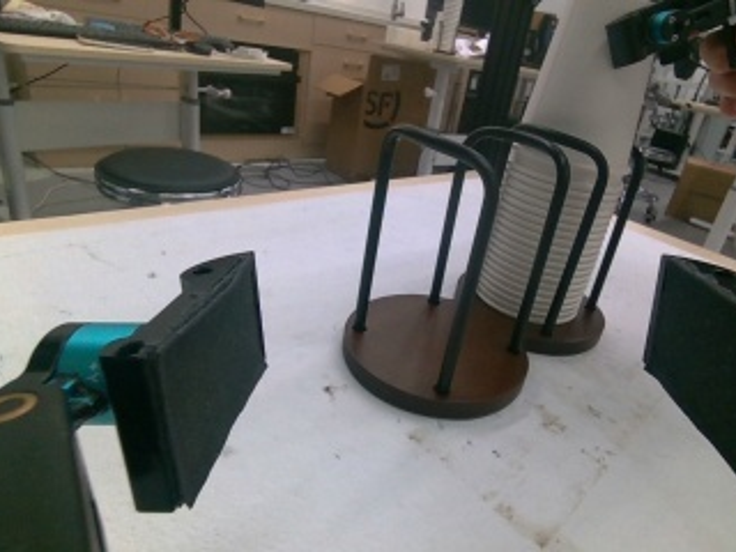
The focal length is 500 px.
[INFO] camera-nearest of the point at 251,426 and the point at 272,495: the point at 272,495
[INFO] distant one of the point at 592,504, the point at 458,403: the point at 458,403
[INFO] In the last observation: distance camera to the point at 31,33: 138 centimeters
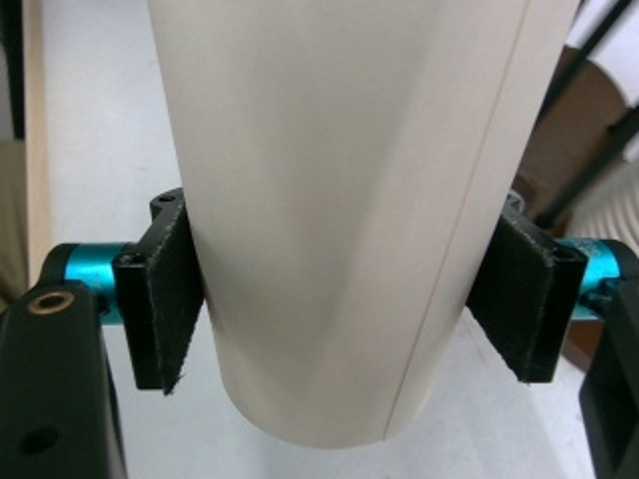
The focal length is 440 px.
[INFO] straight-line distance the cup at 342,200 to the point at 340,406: 5 centimeters
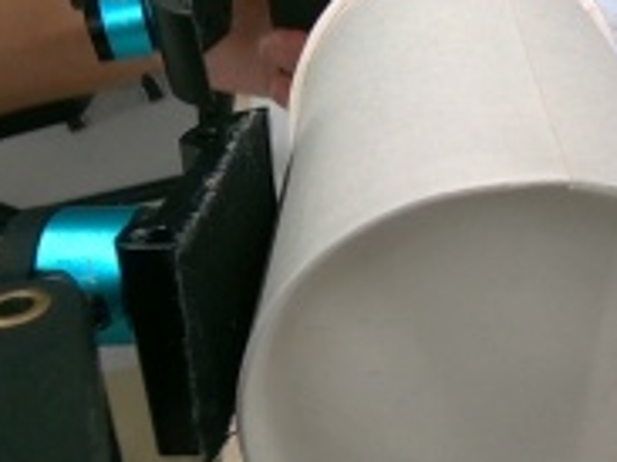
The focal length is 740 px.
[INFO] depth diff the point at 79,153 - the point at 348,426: 180 centimeters
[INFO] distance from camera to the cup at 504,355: 7 centimeters
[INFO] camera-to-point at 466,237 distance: 7 centimeters
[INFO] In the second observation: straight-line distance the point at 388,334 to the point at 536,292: 3 centimeters
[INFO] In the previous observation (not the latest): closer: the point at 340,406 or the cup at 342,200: the cup at 342,200
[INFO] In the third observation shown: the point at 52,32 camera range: 36 centimeters
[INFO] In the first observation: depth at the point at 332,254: 41 centimeters
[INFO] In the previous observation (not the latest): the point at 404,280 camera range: 7 centimeters
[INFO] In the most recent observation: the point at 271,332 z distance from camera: 8 centimeters
